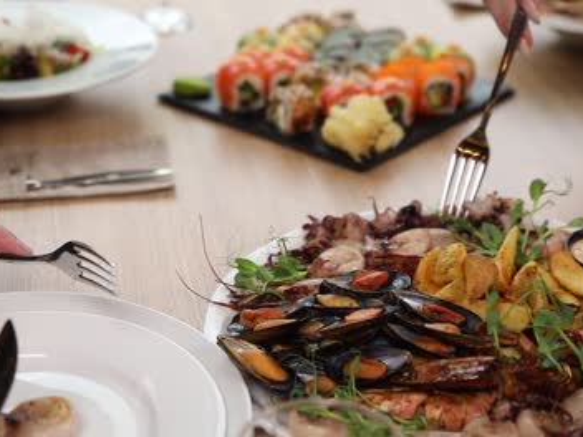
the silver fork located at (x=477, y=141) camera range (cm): 116.3
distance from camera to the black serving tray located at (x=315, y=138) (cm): 127.9
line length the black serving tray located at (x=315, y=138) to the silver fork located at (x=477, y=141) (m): 0.173
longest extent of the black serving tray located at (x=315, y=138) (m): 0.313
